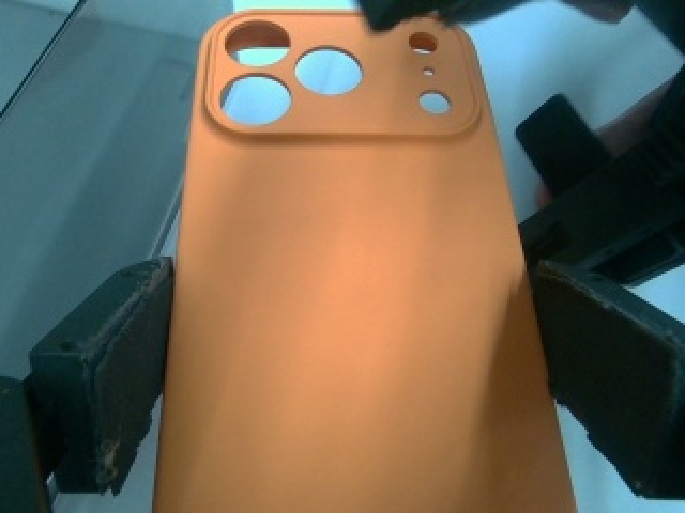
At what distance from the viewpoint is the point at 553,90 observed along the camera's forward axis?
0.235 metres

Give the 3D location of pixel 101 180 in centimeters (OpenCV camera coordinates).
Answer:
(-10.1, -3.2, 18.9)

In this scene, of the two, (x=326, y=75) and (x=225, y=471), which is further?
(x=326, y=75)

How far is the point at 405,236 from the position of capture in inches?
3.68

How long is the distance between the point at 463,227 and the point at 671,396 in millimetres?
45

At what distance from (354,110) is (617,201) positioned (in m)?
0.072

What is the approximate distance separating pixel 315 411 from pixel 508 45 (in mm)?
231

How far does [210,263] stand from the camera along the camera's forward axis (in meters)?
0.087

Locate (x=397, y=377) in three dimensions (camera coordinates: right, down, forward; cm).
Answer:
(1.0, 2.2, 8.4)

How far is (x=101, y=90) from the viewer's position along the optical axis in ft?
0.679

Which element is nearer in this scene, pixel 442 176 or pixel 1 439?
pixel 1 439

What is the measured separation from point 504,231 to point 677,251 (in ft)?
0.218

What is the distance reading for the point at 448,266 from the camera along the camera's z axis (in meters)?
0.092

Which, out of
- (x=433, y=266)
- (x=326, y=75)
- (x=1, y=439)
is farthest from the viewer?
(x=326, y=75)

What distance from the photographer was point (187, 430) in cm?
7.7

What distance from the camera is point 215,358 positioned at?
0.267 ft

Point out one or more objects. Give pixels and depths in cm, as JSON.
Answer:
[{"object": "case", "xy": [341, 298], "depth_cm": 8.8}]

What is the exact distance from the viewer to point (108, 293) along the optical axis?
0.074 metres
